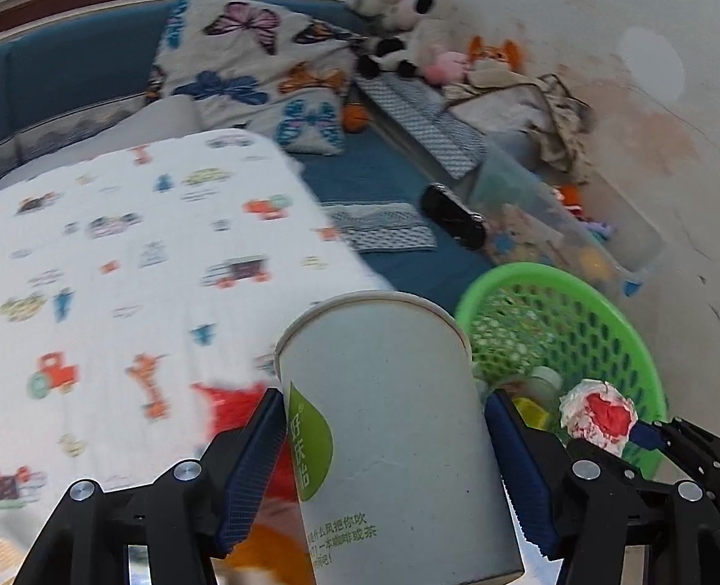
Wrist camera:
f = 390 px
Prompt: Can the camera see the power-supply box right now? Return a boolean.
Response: false

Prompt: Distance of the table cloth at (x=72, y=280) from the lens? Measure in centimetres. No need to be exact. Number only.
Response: 26

